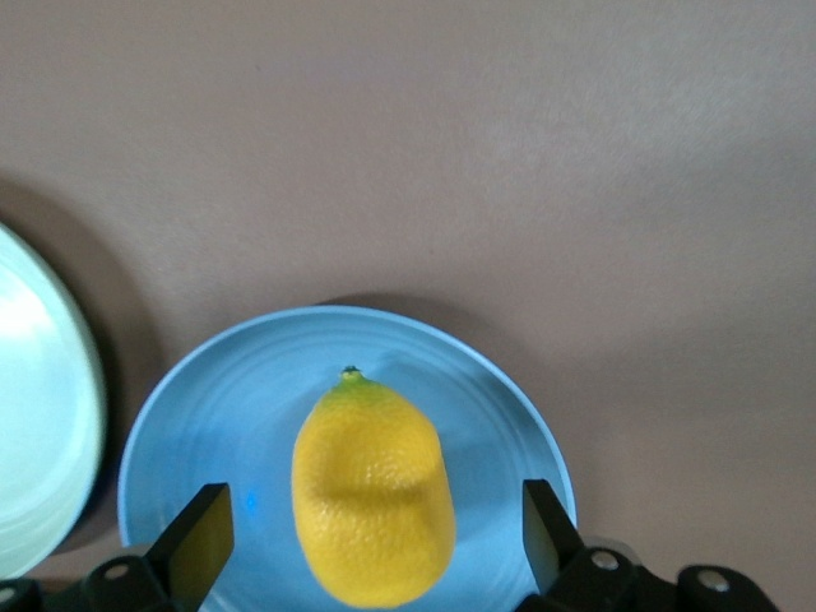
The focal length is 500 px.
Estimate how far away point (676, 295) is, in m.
0.204
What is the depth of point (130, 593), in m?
0.096
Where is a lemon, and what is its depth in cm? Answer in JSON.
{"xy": [374, 494], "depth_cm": 16.5}
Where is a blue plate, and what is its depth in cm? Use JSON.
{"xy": [204, 421], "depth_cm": 21.5}
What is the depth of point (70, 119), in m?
0.211
